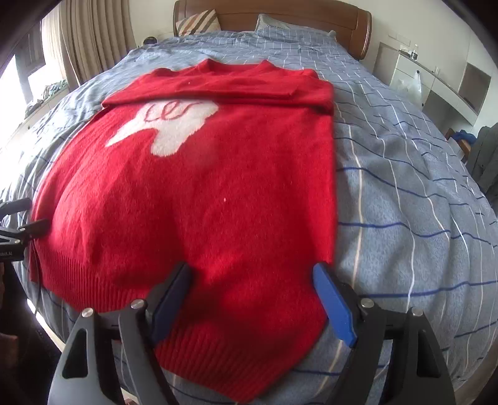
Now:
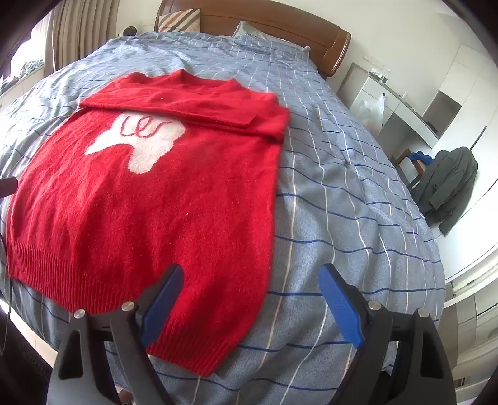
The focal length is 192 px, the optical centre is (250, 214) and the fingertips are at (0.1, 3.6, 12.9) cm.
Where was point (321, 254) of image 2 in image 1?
[399, 241]
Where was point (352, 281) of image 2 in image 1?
[436, 275]
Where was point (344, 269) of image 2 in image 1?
[426, 259]
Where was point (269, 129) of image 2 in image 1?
[315, 98]
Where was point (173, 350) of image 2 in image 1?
[204, 371]
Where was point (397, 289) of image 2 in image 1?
[473, 282]
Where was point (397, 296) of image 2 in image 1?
[472, 290]
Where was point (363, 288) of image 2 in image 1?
[444, 283]
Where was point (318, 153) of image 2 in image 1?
[372, 126]
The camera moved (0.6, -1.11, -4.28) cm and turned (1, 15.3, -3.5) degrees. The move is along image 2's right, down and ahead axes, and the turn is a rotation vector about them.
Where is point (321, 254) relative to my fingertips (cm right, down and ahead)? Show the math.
Match in image 1: (399, 241)
Lens distortion: too large to triangulate
Depth ≈ 16.9 cm
Right of the camera ≈ 6.7 cm
Down from the camera ≈ 3.8 cm
Offset = (right, down, depth) - fingertips = (6.7, 3.8, 16.9) - (0.1, 3.6, 12.9) = (6.6, 0.2, 4.0) cm
Between the fingers? no
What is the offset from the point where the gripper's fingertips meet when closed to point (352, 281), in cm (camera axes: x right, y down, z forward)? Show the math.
Match in image 1: (436, 275)
Lens distortion: too large to triangulate
Depth ≈ 15.8 cm
Right of the camera ≈ 9.8 cm
Down from the camera ≈ 6.5 cm
Offset = (right, down, depth) - fingertips = (9.8, 6.5, 15.8) - (0.1, 3.6, 12.9) = (9.7, 2.9, 2.9) cm
Between the fingers? no
